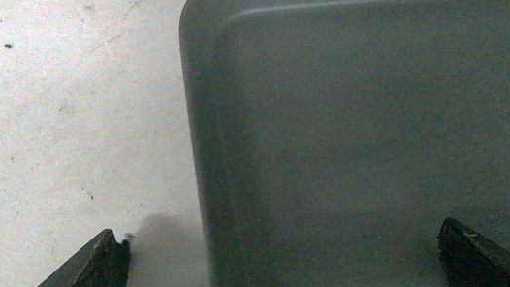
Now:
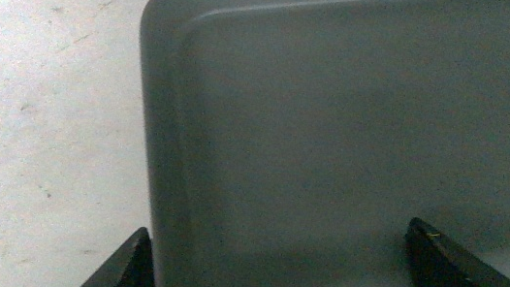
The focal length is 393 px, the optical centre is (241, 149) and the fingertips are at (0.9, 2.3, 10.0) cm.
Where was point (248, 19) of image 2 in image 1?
[283, 20]
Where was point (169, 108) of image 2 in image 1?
[207, 110]
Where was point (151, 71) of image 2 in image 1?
[191, 71]
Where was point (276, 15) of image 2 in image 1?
[311, 16]
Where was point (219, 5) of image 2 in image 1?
[254, 4]
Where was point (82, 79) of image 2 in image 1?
[118, 79]
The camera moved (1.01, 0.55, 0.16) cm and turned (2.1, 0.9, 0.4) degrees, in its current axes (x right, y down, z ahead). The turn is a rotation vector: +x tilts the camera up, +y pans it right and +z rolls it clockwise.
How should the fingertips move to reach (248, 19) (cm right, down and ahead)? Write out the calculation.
Same point in image 1: (283, 20)
Lens distortion: small
Without the rotation = (283, 20) rotated by (-2.1, -0.9, -0.4) degrees = (275, 36)
Parallax in x = 275 - 248 = 27 px
Pixels from centre = 275 - 241 = 34 px
Depth = (focal length * move right - pixels from centre * move ahead) / parallax = (393 * 1.01 - 34 * 0.16) / 27 = (396.93 - 5.44) / 27 = 391.49 / 27 = 14.5 cm
Right of the camera = (x - centre x) * depth / focal length = (248 - 241) * 14.5 / 393 = 0.3 cm
Down from the camera = (y - centre y) * depth / focal length = (19 - 149) * 14.5 / 393 = -4.8 cm
From the fingertips = (right, down, depth) - fingertips = (0.3, -4.8, 14.5) - (0.9, 2.3, 10.0) = (-0.6, -7.1, 4.5) cm
If I closed now, would that point be between the fingertips? no
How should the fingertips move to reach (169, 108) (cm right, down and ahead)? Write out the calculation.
Same point in image 1: (207, 110)
Lens distortion: small
Without the rotation = (207, 110) rotated by (-2.1, -0.9, -0.4) degrees = (201, 125)
Parallax in x = 201 - 169 = 32 px
Pixels from centre = 201 - 241 = -40 px
Depth = (focal length * move right - pixels from centre * move ahead) / parallax = (393 * 1.01 - (-40) * 0.16) / 32 = (396.93 - (-6.4)) / 32 = 403.33 / 32 = 12.6 cm
Right of the camera = (x - centre x) * depth / focal length = (169 - 241) * 12.6 / 393 = -2.3 cm
Down from the camera = (y - centre y) * depth / focal length = (108 - 149) * 12.6 / 393 = -1.3 cm
From the fingertips = (right, down, depth) - fingertips = (-2.3, -1.3, 12.6) - (0.9, 2.3, 10.0) = (-3.2, -3.6, 2.6) cm
If I closed now, would that point be between the fingertips? no
